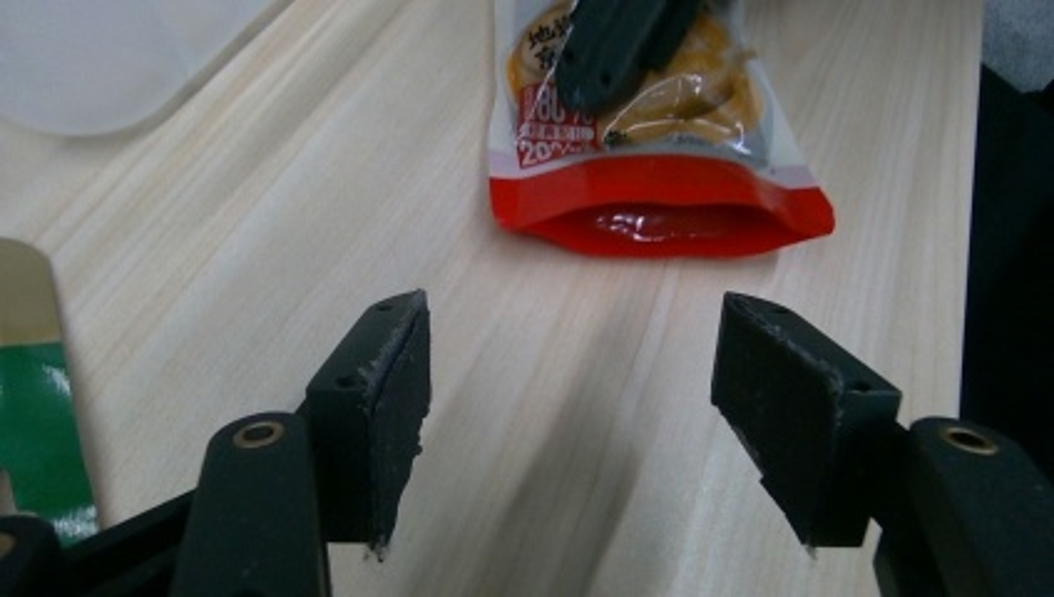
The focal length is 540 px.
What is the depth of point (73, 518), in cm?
10.3
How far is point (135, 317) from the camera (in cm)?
12.4
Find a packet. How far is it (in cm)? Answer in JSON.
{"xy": [672, 177], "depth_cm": 13.9}
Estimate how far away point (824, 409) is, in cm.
7.0
